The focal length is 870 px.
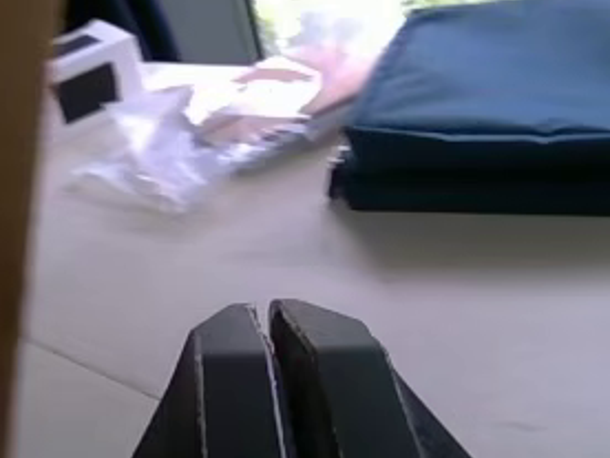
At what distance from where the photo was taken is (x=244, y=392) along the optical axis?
0.238ft

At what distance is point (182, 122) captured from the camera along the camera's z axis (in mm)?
656

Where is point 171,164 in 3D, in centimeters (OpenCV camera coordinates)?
(-9.5, -4.4, 60.8)

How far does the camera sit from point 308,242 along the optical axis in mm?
504

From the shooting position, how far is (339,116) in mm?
630

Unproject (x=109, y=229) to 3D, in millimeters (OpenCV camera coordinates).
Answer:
(-131, 1, 568)

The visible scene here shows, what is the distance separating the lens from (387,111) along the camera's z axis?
20.32 inches

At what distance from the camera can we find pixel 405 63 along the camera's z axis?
570 mm

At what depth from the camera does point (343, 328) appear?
0.281 feet

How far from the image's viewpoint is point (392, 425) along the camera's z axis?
0.229 feet

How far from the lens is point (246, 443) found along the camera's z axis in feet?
0.219

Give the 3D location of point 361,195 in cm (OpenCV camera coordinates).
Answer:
(3.3, -1.8, 53.0)
